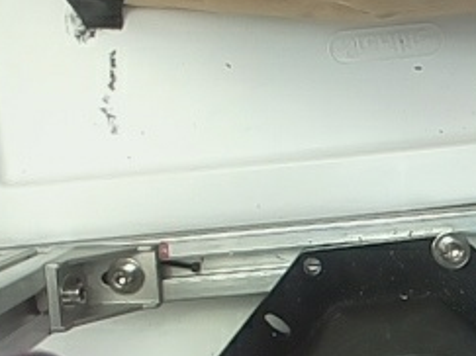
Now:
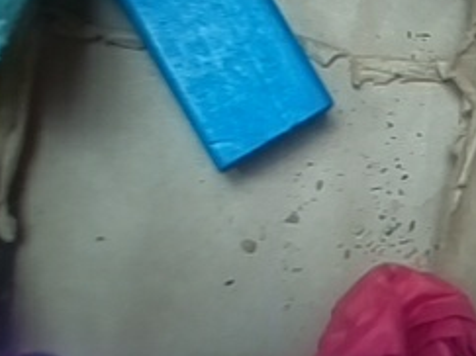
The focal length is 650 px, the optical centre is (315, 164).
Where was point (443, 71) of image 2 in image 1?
out of view
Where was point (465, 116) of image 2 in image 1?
out of view
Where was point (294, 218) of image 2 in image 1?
out of view
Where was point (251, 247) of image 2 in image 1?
out of view
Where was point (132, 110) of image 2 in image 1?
out of view
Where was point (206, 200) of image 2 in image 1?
out of view
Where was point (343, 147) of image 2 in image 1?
out of view
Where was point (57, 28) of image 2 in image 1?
out of view
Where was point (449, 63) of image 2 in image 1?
out of view
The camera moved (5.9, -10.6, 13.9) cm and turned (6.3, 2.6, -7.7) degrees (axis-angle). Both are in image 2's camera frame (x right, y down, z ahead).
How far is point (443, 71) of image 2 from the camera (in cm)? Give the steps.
In image 1: out of view, so can't triangulate
Estimated depth ≈ 15.7 cm
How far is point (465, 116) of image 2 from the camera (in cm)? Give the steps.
In image 1: out of view, so can't triangulate
Estimated depth ≈ 15.8 cm
